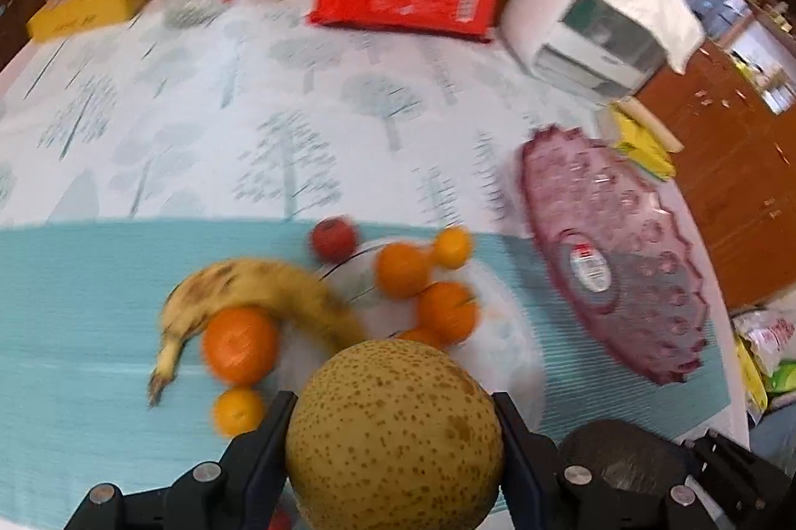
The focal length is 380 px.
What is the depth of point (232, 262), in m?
0.22
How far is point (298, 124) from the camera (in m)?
0.32
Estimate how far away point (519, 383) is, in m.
0.28
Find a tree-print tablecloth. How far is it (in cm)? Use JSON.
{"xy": [279, 134], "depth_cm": 30.4}
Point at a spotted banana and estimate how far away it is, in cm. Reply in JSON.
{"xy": [261, 288], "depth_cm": 21.9}
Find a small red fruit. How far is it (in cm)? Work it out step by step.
Location: (333, 238)
Edge pixels: (313, 254), (355, 226)
Size in the image = √((355 - 313)² + (254 - 226)²) = 50 px
Physical size ≈ 3.4 cm
Distance from the camera = focal length · physical size / size in the image = 380 · 3.4 / 50 = 25.8 cm
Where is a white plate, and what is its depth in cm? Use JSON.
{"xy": [513, 343], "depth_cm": 29.3}
